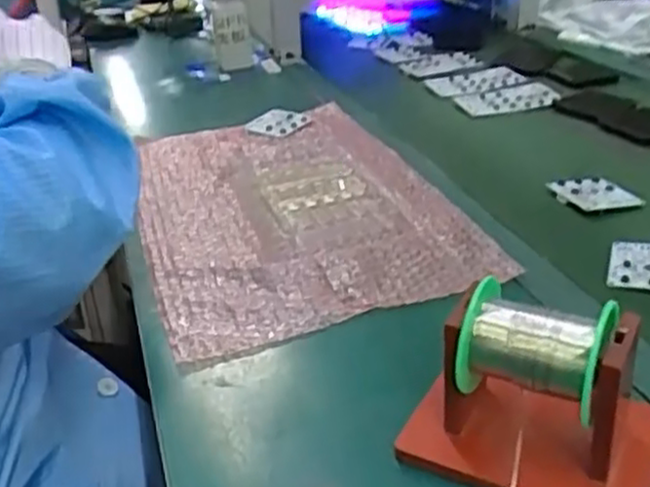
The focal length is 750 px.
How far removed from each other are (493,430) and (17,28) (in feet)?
1.877

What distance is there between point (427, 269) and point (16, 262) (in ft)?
1.056

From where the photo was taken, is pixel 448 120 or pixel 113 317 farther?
pixel 113 317

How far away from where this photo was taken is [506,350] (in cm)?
41.4

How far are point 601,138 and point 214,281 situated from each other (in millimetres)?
511

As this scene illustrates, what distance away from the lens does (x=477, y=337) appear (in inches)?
16.55

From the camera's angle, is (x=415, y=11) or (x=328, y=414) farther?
(x=415, y=11)

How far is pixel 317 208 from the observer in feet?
2.446

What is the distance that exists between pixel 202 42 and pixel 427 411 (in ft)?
4.044

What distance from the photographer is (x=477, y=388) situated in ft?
1.473

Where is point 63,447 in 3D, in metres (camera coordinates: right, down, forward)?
(-0.235, 0.184, 0.674)

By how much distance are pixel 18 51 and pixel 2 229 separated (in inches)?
13.02

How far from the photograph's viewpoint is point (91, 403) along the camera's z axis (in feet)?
2.363

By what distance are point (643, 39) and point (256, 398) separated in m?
1.035

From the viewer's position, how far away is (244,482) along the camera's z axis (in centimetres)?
44.5

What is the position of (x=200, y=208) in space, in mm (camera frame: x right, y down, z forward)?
(-125, -35, 754)

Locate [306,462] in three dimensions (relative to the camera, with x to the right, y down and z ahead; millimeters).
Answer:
(-11, 133, 455)

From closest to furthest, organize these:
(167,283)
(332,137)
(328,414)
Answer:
1. (328,414)
2. (167,283)
3. (332,137)

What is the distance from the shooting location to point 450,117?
985 mm

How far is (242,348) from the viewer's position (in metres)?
0.558

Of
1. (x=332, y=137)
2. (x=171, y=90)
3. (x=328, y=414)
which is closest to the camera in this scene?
(x=328, y=414)

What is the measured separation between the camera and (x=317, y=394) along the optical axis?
1.648ft

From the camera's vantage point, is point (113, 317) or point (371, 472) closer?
point (371, 472)
